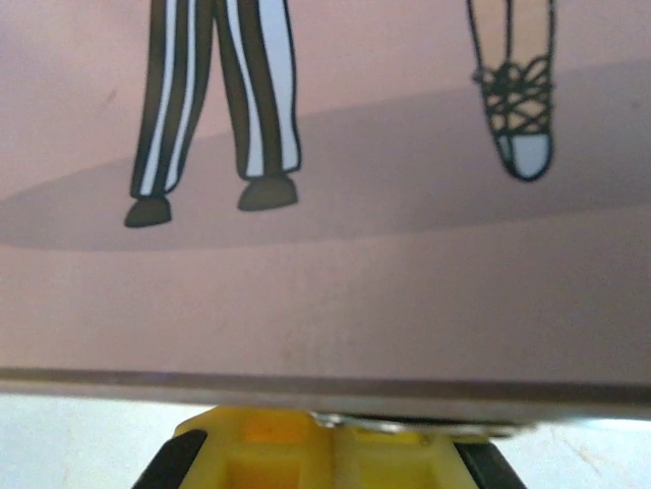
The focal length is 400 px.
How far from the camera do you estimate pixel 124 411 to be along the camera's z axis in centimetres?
14.4

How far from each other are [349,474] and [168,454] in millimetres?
26

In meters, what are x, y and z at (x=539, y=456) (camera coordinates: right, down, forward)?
(0.055, 0.054, 0.101)

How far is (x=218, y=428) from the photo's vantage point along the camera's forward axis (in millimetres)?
65

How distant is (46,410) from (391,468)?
156 mm

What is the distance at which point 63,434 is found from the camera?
0.495ft

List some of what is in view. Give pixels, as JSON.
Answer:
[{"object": "pink illustrated tin box", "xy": [326, 295]}]

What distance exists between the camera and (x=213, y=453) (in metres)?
0.058

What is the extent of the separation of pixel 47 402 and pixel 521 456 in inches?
6.66

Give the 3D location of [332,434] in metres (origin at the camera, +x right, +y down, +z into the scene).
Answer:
(0.001, 0.030, 0.063)

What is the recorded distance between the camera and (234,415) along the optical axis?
0.226 feet

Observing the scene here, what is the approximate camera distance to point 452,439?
0.202ft

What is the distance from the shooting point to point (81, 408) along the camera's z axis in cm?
15.0

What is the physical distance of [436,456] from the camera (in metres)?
0.058
